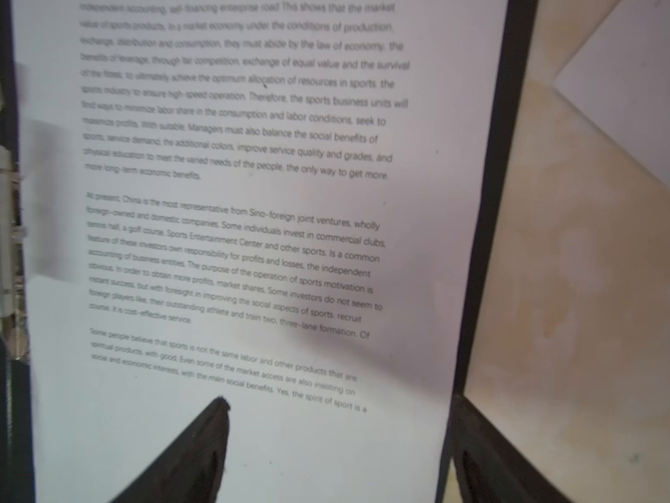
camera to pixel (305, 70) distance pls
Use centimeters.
In this image, the depth of pixel (305, 70) is roughly 11.4 centimetres.
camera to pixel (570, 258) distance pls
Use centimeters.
In this image, the depth of pixel (570, 258) is roughly 11.0 centimetres.
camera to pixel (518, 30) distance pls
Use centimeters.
In this image, the depth of pixel (518, 30) is roughly 10.3 centimetres.
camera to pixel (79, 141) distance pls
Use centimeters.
In this image, the depth of pixel (79, 141) is roughly 13.2 centimetres.
